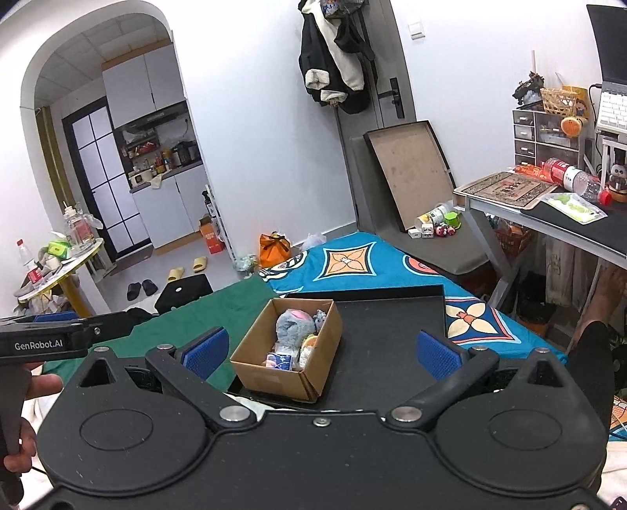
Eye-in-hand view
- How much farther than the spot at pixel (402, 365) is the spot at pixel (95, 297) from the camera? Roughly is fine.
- 106 centimeters.
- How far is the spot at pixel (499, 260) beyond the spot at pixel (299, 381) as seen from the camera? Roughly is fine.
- It's 31 centimeters farther away.
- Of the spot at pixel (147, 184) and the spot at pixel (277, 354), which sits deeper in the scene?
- That would be the spot at pixel (147, 184).
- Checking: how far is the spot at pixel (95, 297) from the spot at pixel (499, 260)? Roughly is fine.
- Approximately 230 centimeters.
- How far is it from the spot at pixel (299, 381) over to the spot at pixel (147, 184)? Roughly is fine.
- It's about 276 centimeters.
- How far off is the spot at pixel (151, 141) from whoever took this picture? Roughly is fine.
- About 262 centimeters.
